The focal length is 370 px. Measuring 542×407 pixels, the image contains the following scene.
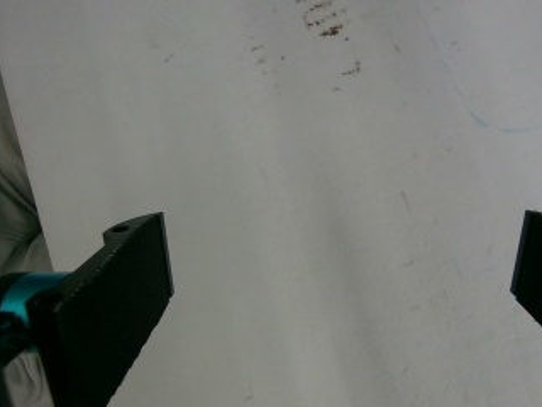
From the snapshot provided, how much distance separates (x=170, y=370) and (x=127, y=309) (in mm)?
181

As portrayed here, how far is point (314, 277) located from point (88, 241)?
0.155 m

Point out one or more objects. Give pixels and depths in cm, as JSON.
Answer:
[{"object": "smudges", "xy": [322, 21], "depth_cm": 26.0}]

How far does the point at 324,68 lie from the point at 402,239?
12.9 centimetres

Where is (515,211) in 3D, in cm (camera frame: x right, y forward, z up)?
(15.6, 22.1, -0.5)

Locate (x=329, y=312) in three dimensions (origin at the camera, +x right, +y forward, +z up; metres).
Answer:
(0.037, 0.229, -0.069)

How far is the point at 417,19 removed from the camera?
25.0cm

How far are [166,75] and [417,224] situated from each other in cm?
20.4

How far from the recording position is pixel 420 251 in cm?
22.6

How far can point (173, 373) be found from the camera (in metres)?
0.238

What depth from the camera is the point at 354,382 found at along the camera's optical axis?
0.722 ft

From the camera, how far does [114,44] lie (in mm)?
282

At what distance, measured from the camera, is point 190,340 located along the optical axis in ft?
0.785

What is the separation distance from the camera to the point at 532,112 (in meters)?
0.229

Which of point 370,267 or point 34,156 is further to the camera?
point 34,156

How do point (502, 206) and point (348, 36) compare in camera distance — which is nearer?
point (502, 206)

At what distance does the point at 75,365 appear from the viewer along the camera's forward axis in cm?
6.4

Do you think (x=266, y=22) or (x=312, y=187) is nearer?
(x=312, y=187)
